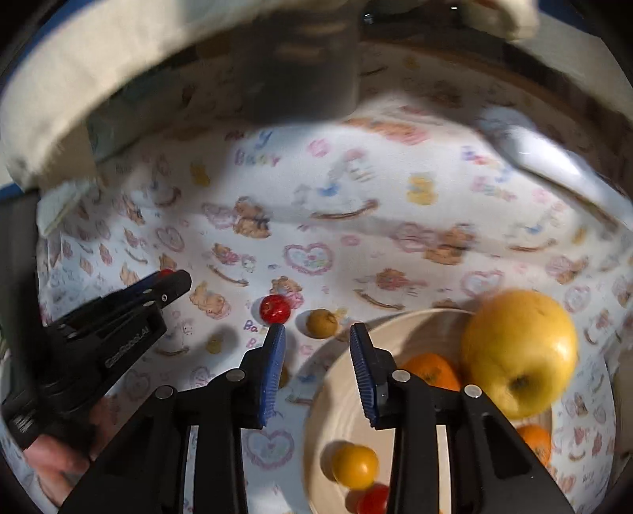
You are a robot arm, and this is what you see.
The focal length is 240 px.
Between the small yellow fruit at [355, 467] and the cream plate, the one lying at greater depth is the cream plate.
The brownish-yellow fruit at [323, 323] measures 0.025 meters across.
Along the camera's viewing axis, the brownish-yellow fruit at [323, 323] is 0.179 meters out.
